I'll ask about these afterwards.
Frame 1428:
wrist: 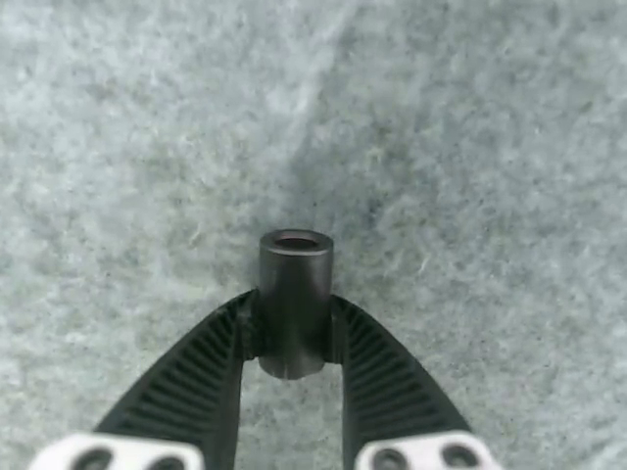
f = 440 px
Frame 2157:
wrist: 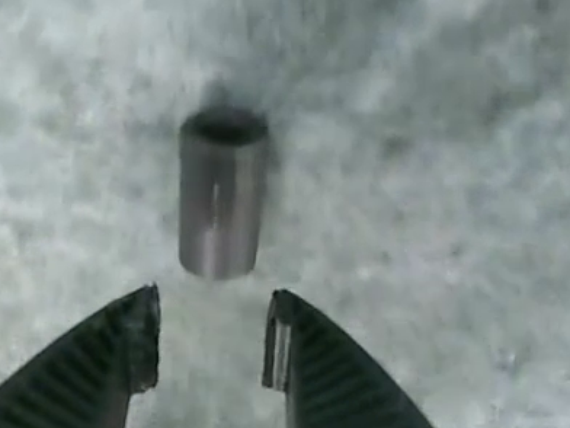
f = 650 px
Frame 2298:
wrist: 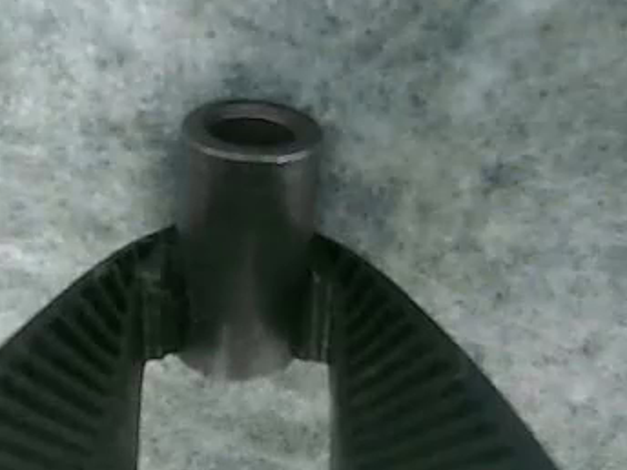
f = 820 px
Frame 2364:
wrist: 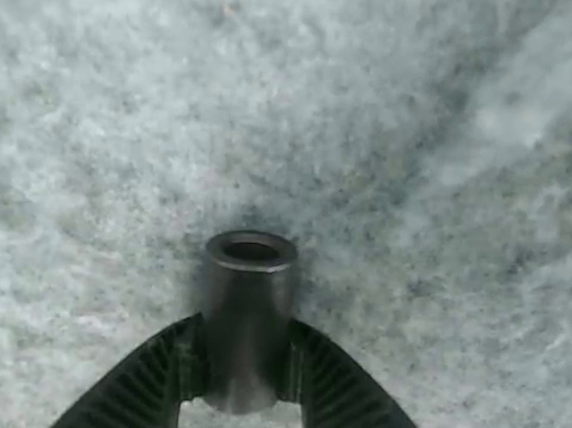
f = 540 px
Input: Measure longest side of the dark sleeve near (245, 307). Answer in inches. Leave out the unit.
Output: 1.5
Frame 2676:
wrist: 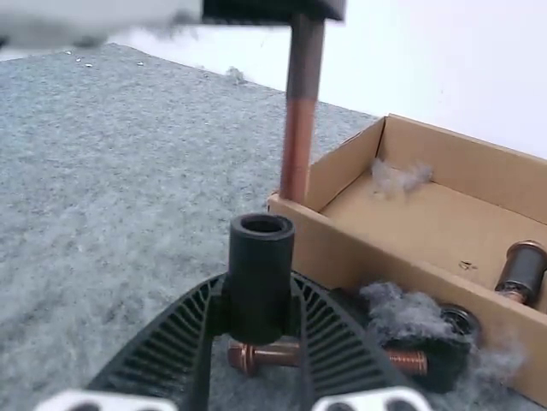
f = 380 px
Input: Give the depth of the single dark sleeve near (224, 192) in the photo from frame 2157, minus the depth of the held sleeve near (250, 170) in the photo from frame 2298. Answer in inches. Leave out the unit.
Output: 1.5
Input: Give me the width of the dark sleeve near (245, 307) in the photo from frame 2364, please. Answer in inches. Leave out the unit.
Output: 0.7
